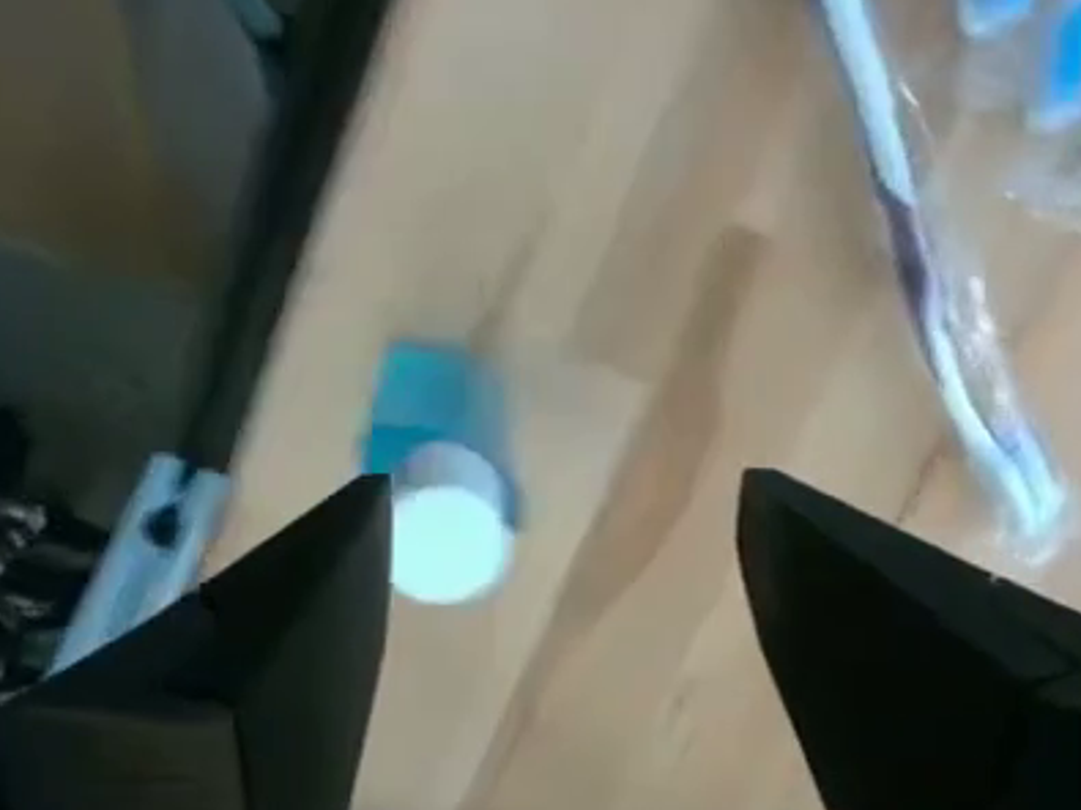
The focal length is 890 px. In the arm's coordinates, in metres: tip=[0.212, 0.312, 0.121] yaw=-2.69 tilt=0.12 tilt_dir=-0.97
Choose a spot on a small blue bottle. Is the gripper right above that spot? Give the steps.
Small blue bottle: at (436, 477)
Spot straight below the gripper: (548, 323)
Error right in the picture ≈ -0.021 m
Error up in the picture ≈ -0.010 m
Picture right, in the arm's axes = (cos(yaw), sin(yaw)) = (cos(-2.69), sin(-2.69)) = (-0.900, -0.436)
Picture up, in the arm's axes = (-sin(yaw), cos(yaw)) = (0.436, -0.900)
Move = error right · picture right + error up · picture up = -0.021 · (-0.900, -0.436) + (-0.010) · (0.436, -0.900) = (0.015, 0.018) m
New position = tip + move = (0.212, 0.312) + (0.015, 0.018) = (0.227, 0.330) m
Length of the move = √(0.015² + 0.018²) = 0.023 m
Lined up (within 0.02 m)? 0.023 ≥ 0.02, so no
